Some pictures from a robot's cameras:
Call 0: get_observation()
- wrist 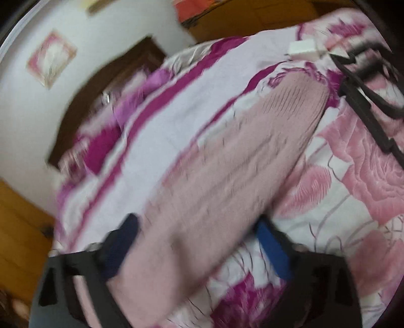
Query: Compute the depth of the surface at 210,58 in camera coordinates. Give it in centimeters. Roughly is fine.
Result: 38 centimeters.
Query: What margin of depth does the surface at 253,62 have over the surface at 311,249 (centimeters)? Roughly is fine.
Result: 14 centimeters.
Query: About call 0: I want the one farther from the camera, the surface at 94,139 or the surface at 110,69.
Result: The surface at 110,69.
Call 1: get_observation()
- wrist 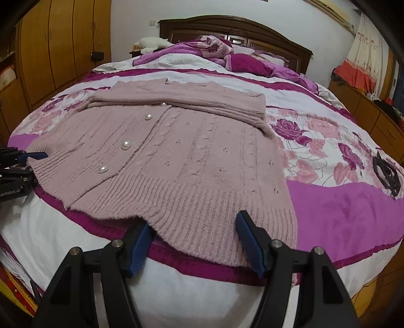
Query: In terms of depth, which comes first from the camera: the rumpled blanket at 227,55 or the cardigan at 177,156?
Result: The cardigan.
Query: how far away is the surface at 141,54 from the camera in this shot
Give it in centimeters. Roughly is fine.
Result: 146 centimeters.
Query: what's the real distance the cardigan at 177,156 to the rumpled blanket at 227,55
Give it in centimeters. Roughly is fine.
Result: 85 centimeters.
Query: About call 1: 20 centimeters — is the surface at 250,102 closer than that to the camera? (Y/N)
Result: N.
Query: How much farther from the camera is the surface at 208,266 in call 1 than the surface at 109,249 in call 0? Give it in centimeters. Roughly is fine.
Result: 3 centimeters.
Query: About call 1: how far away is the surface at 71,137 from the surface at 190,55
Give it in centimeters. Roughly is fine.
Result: 78 centimeters.
